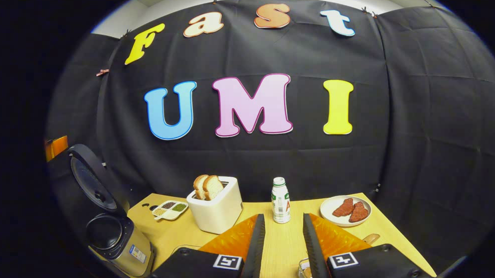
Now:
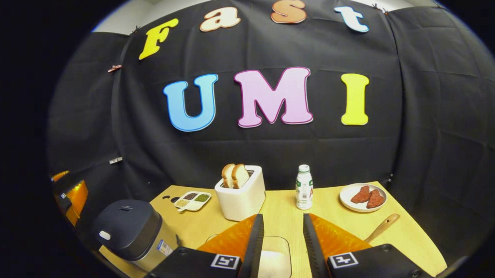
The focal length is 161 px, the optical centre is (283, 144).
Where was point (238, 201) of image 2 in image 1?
[210, 213]
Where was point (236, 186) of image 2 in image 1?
[208, 198]
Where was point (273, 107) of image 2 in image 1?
[251, 116]
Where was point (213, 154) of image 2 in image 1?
[190, 164]
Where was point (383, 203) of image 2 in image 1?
[367, 216]
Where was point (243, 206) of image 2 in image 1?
[215, 218]
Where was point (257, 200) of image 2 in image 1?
[232, 212]
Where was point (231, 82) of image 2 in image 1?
[209, 89]
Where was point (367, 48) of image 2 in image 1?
[353, 52]
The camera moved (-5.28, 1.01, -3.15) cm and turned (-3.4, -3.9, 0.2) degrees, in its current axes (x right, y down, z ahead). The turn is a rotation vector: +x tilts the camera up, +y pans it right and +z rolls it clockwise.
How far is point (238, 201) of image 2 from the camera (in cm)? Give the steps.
Match in image 1: (210, 213)
Lens distortion: too large to triangulate
Depth ≈ 47.4 cm
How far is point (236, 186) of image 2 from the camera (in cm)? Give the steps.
Match in image 1: (208, 198)
Lens distortion: too large to triangulate
Depth ≈ 49.8 cm
